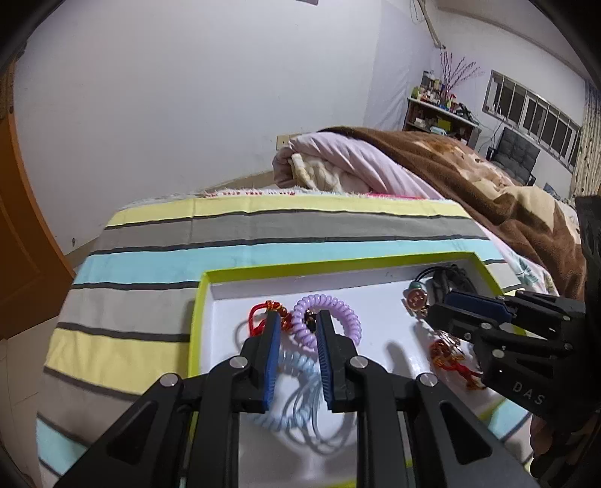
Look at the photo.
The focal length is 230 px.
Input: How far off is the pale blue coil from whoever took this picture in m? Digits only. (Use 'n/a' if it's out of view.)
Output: 0.139
